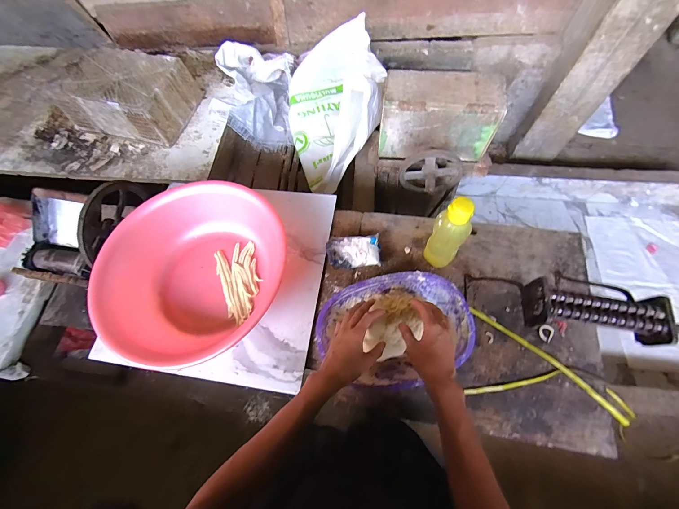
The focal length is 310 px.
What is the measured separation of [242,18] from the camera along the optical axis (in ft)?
4.752

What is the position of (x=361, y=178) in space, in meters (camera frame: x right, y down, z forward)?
(0.080, -0.279, 1.124)

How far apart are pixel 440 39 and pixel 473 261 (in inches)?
51.45

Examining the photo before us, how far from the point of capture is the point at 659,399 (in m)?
1.155

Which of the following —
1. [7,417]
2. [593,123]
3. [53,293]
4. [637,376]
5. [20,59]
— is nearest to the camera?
[53,293]

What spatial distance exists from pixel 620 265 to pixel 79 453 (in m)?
2.735

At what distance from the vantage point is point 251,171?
1.390 meters

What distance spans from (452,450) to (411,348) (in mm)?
154

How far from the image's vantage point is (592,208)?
172.7cm

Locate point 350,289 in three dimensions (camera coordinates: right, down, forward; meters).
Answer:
(0.024, 0.075, 0.657)

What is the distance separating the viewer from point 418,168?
3.419 ft

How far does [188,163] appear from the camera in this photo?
1.190 metres

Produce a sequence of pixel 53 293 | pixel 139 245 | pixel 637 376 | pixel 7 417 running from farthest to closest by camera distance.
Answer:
1. pixel 637 376
2. pixel 7 417
3. pixel 53 293
4. pixel 139 245

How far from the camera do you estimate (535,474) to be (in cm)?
123.8

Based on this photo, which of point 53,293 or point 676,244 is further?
point 676,244

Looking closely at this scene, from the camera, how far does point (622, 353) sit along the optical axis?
1.405m

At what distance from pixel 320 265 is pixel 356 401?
30.8cm

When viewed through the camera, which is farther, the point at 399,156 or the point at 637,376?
the point at 637,376

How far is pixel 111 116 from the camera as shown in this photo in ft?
3.954

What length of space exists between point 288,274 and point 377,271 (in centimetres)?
21.8

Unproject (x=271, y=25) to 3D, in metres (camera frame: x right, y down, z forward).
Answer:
(-0.321, -1.079, 1.449)

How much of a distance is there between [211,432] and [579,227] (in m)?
2.167

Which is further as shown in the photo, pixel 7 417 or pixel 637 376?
pixel 637 376
